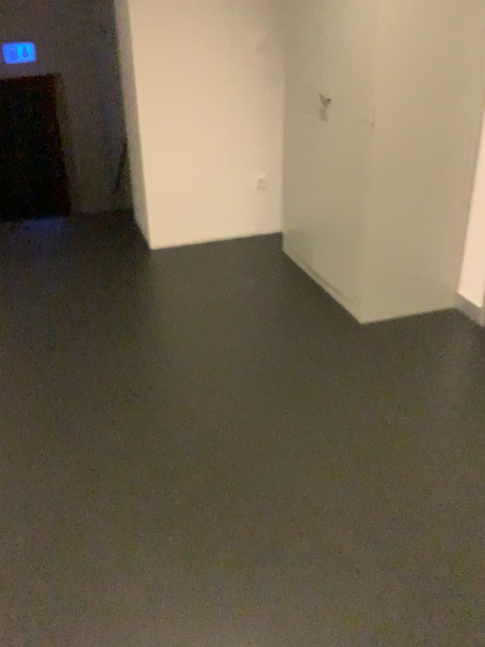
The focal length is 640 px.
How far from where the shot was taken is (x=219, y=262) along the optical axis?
3672 millimetres

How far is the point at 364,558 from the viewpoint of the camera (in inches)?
70.0

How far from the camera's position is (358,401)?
244 centimetres

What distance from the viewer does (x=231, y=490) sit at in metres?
2.02

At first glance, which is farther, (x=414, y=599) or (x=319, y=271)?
(x=319, y=271)

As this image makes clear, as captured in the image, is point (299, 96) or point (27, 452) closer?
point (27, 452)

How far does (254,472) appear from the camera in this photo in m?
2.09

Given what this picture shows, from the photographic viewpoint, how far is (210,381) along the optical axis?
8.48 feet

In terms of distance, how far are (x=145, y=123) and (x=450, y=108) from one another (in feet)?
5.58

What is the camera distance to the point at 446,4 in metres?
2.44

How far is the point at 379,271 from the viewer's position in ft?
9.51

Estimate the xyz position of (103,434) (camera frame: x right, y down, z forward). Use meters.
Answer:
(-0.49, 0.39, 2.28)

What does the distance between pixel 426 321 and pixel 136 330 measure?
1.36 m

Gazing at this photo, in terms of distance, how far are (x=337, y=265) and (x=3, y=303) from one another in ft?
5.56

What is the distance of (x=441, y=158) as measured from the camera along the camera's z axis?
2.74 metres

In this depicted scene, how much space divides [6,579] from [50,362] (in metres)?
1.12

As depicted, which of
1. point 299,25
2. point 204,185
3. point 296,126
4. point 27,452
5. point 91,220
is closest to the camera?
point 27,452

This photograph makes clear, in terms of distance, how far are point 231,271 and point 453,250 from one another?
3.93 ft

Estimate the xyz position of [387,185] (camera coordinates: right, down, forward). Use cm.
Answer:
(62, -59, 271)

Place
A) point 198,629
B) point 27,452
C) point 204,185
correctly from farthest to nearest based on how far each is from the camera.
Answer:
point 204,185
point 27,452
point 198,629

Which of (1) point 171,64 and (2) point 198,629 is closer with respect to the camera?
(2) point 198,629

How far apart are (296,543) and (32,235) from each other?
3.07 m

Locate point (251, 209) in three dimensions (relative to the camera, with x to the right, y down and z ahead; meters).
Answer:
(0.06, -0.72, 4.02)
